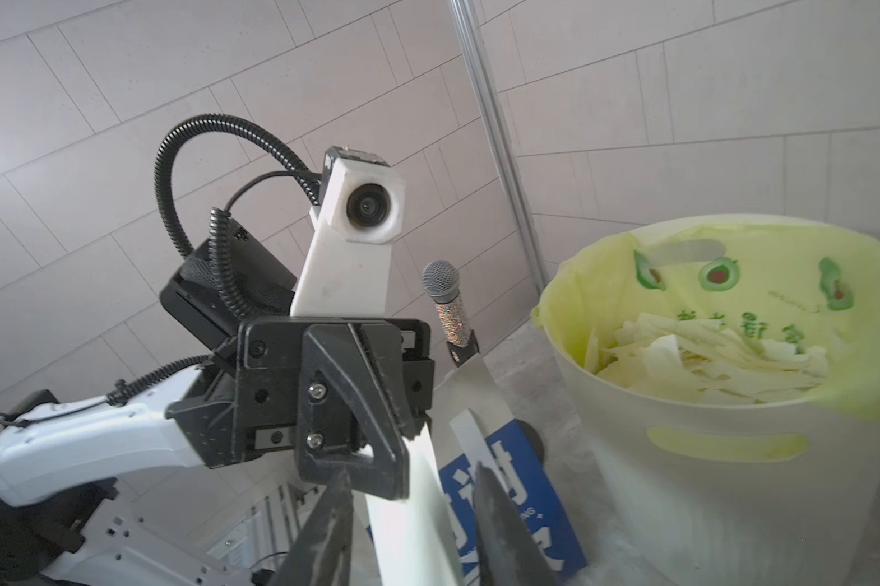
1. Scanning the photo from its left edge to its right, does the centre come before or after the white bin at (735,473)?
Before.
2. If the wrist turned the camera away from the white bin at (735,473), would it be turning left or right?
Left.
